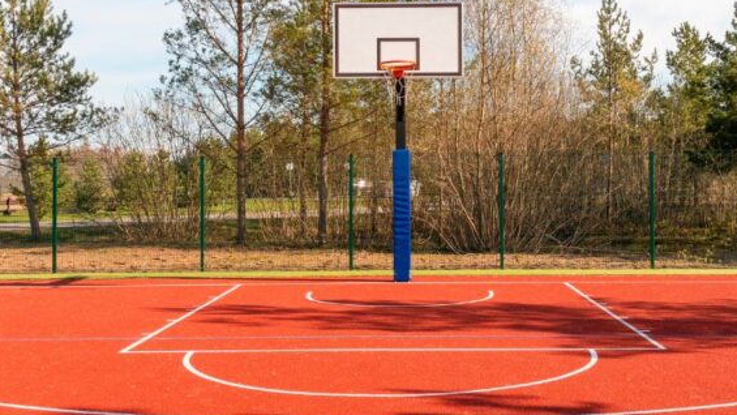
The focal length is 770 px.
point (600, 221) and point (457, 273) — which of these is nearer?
point (457, 273)

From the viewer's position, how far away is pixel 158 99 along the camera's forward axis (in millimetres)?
24471

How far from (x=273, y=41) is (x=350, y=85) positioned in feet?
9.33

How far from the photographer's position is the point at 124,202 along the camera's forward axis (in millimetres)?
24873

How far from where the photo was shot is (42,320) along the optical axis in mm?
10698

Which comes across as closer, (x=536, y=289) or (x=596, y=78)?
(x=536, y=289)

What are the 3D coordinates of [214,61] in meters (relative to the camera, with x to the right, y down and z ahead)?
(-4.61, -4.37, 23.05)

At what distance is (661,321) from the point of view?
10124 millimetres

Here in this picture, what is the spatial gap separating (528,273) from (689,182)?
11.9 m

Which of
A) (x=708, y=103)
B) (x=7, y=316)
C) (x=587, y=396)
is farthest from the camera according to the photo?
(x=708, y=103)

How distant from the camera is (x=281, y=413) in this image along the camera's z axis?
6079mm

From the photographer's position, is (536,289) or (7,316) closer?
(7,316)

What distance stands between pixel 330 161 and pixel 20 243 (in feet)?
39.0

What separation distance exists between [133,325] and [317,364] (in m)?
3.57

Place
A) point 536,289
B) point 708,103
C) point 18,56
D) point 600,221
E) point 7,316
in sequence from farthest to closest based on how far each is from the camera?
1. point 708,103
2. point 18,56
3. point 600,221
4. point 536,289
5. point 7,316

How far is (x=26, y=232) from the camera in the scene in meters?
31.1

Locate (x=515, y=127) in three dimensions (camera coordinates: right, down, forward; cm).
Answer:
(375, -204, 1928)

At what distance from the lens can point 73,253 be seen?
22.4 m

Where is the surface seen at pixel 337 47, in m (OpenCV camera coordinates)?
(-0.60, -3.08, 14.68)

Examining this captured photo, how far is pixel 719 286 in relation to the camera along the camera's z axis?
13625mm

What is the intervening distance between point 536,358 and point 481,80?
41.0ft

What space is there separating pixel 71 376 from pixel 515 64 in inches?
573

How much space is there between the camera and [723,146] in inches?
1102
